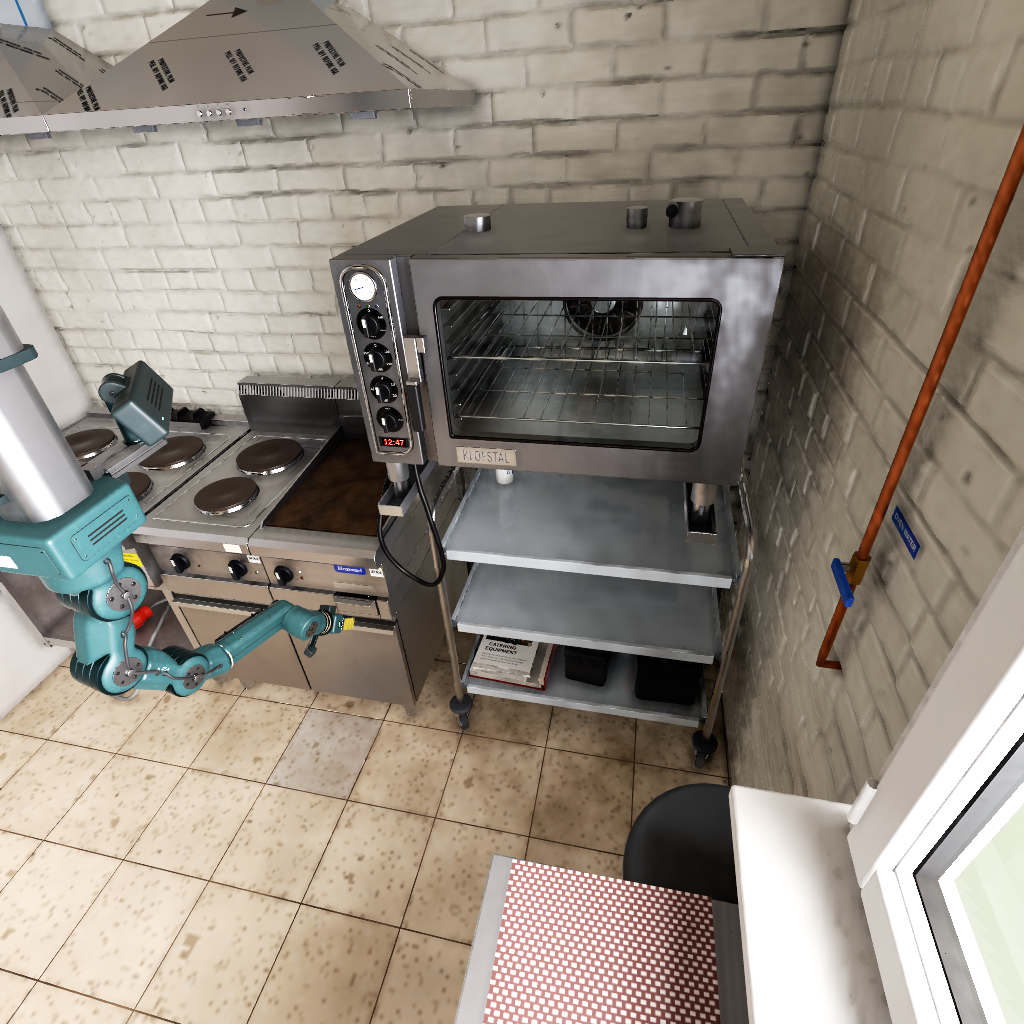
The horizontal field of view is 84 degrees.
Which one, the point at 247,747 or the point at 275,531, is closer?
the point at 275,531

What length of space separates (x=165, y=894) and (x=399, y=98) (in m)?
2.171

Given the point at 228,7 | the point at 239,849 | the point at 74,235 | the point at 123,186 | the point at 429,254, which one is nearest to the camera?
the point at 429,254

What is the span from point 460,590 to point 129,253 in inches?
68.63

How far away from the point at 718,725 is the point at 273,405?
2.008m

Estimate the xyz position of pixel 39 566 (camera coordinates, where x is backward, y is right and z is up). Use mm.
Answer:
(-861, -713, -82)

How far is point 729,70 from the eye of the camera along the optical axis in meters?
1.395

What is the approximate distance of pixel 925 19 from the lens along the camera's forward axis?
897mm

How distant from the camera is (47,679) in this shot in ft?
7.733

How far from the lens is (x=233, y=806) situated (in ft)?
6.163

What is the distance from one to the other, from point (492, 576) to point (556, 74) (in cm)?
142.8

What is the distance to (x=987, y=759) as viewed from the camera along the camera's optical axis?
1.628 ft

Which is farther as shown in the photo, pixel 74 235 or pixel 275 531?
pixel 74 235

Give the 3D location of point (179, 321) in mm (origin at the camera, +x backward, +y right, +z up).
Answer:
(-2134, -1244, 713)

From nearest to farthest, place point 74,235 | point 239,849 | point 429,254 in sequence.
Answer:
point 429,254, point 239,849, point 74,235

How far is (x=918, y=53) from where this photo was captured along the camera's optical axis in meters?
0.922

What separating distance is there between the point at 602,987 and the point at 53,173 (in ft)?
8.817

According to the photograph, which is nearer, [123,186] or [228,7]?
[228,7]

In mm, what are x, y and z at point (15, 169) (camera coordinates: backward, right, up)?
(-1937, -1685, 1162)

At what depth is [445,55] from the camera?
1.499 m

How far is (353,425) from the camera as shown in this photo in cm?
210.7

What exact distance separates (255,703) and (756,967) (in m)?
2.027

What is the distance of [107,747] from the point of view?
2.083m
